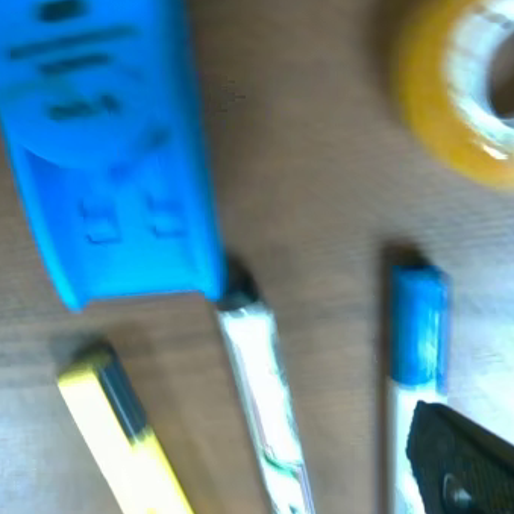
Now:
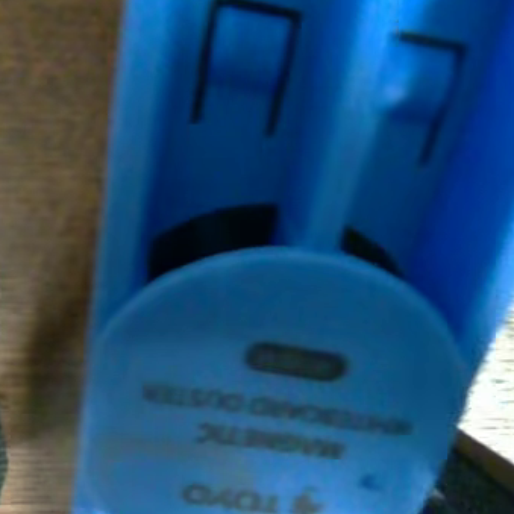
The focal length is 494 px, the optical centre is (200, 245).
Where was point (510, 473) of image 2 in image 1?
on the gripper
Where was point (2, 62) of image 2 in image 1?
out of view
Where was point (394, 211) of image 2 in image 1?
out of view
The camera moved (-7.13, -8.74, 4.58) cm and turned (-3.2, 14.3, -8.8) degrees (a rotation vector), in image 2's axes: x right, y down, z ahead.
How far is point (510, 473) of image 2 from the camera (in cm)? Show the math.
Match in image 1: it moves with the camera, so can't triangulate
Depth ≈ 6.5 cm
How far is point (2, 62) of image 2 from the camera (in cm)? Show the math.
Match in image 1: out of view, so can't triangulate
Depth ≈ 7.5 cm
